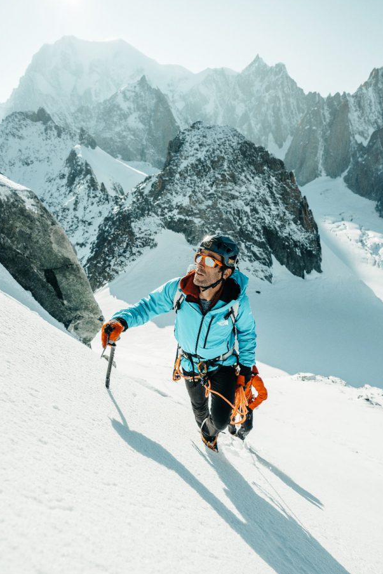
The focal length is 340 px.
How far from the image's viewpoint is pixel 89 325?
9.28 meters

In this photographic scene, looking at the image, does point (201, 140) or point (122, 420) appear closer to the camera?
point (122, 420)

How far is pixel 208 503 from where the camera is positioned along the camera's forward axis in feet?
7.51

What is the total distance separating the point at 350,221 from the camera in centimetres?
6417

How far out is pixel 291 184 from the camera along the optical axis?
40.6 metres

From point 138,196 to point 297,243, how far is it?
771 inches

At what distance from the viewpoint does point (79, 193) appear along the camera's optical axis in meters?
58.1

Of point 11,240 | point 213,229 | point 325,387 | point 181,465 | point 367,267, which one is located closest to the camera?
point 181,465

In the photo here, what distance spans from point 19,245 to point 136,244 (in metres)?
27.8

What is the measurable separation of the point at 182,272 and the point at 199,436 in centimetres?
2740

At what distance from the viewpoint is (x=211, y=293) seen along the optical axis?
145 inches

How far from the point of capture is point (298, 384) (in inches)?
500

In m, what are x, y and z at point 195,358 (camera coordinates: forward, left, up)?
(4.00, -0.05, -0.86)

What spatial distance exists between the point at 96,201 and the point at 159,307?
54.5 metres

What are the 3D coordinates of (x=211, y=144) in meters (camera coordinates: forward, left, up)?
(40.50, -2.40, 16.37)

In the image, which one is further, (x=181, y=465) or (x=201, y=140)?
(x=201, y=140)

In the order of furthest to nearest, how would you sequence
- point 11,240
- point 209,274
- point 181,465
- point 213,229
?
point 213,229 > point 11,240 > point 209,274 > point 181,465

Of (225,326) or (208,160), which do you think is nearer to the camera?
(225,326)

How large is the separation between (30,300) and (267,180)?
37.9 metres

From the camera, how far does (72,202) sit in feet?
186

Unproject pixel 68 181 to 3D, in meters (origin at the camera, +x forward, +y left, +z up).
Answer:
(65.68, 22.65, 19.30)

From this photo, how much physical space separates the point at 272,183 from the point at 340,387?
3215 cm

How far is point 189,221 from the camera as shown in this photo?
120ft
